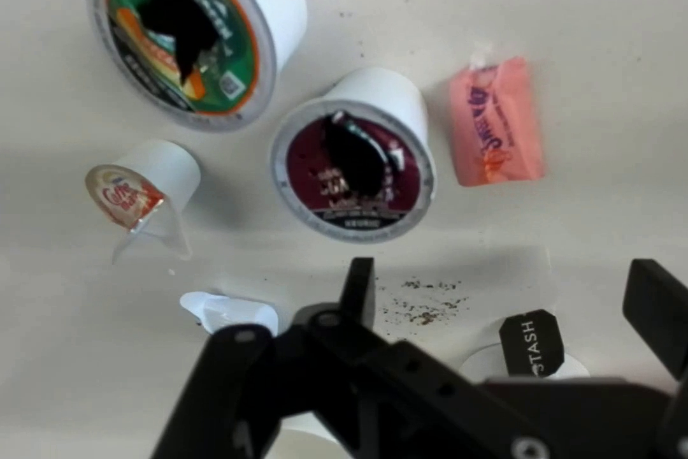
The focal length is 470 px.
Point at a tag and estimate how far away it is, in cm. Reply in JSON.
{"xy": [530, 333], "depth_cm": 22.0}
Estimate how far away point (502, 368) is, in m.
0.24
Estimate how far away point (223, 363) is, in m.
0.10
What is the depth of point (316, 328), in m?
0.11
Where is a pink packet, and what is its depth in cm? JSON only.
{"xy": [497, 134], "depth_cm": 16.4}
